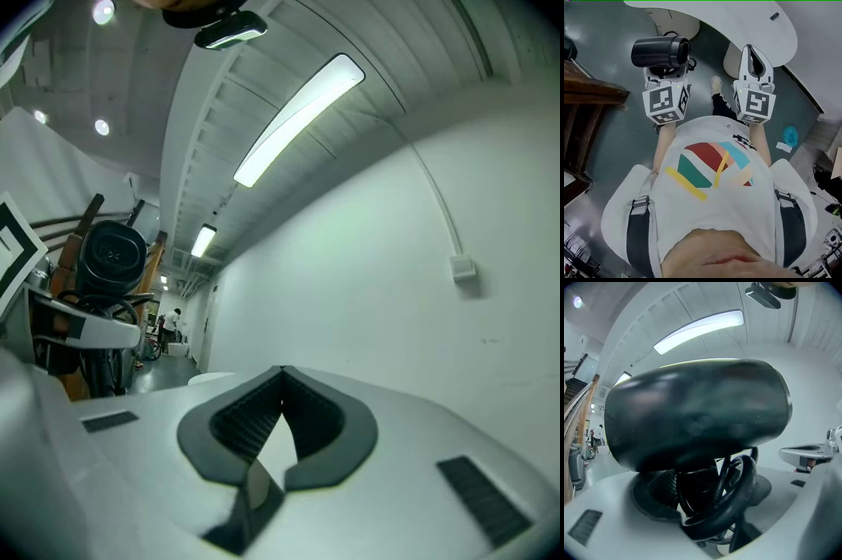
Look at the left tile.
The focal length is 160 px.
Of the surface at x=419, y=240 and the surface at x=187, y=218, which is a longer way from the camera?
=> I think the surface at x=187, y=218.
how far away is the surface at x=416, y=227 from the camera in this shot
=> Looks like 0.62 m.
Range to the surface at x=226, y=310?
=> The camera is 2.39 m from the surface at x=226, y=310.
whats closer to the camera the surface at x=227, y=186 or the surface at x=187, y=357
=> The surface at x=227, y=186, by the look of it.
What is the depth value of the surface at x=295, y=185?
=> Its depth is about 1.70 m.
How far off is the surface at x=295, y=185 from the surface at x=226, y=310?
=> Roughly 1.93 m in a straight line.
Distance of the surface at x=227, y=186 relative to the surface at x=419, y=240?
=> ~1.98 m
